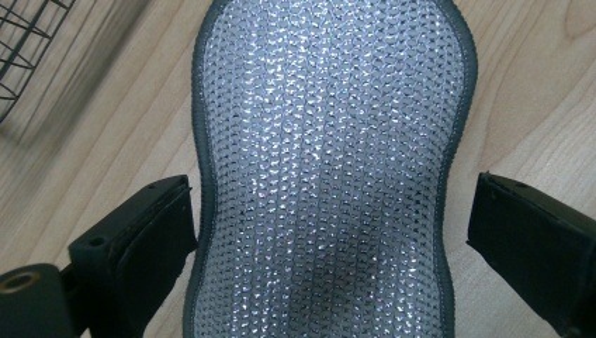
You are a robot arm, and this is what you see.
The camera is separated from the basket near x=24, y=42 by 12.2 centimetres.
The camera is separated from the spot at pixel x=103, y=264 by 5.7 centimetres.
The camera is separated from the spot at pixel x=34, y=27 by 12.1 centimetres.
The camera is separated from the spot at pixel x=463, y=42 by 7.7 centimetres.
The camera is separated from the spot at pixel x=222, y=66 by 7.6 centimetres.
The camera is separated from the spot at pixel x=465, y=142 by 11.9 centimetres.
